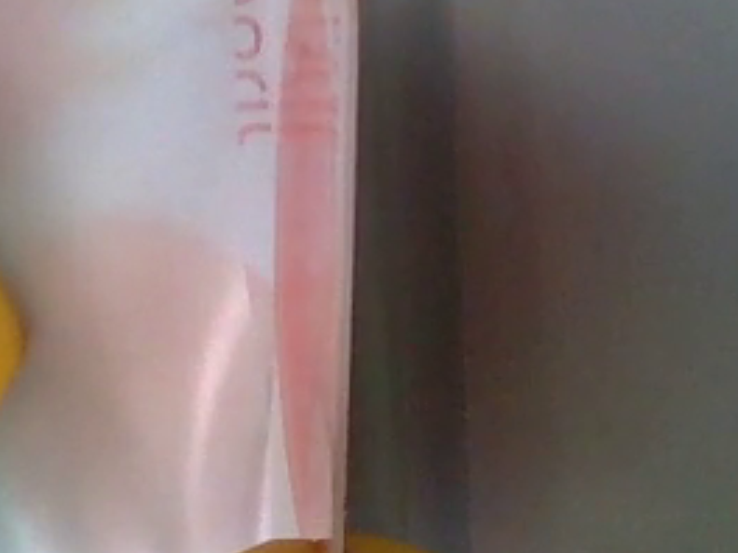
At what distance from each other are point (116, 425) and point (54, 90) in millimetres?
40

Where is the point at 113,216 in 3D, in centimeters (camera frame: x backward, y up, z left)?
(-12.3, 0.7, 2.9)

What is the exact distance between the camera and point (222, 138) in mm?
114

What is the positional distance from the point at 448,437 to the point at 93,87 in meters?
0.055

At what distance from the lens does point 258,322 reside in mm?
116

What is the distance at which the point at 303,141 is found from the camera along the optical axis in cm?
10.9

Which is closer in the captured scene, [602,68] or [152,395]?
[602,68]

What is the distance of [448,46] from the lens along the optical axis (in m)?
0.110

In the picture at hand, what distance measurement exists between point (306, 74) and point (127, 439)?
0.166 feet

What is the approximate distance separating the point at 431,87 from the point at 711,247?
0.031m

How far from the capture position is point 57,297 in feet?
0.430

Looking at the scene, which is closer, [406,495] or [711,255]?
[711,255]

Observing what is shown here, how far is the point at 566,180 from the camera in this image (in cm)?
10.6

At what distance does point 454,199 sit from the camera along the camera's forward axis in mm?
114

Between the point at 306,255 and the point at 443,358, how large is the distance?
0.018m

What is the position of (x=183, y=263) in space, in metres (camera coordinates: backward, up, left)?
(-0.120, 0.001, 0.020)

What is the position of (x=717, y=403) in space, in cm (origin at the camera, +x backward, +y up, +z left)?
(-10.1, -1.1, -3.1)

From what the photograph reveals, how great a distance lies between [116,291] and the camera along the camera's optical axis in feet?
0.413

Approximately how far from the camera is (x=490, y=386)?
0.116 m

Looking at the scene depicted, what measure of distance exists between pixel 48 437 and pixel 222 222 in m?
0.041

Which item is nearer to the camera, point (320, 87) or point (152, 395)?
point (320, 87)
